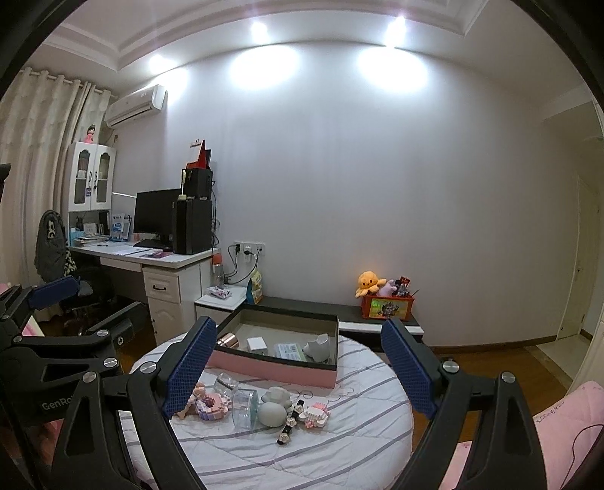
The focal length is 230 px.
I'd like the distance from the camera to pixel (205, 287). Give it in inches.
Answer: ~58.6 in
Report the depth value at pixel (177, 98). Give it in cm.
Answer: ~153.2 cm
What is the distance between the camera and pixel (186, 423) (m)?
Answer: ~0.259 m
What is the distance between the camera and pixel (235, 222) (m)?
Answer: ~1.615 m
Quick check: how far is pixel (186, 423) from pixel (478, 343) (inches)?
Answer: ~85.5 in
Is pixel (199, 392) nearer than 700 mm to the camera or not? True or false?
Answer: true
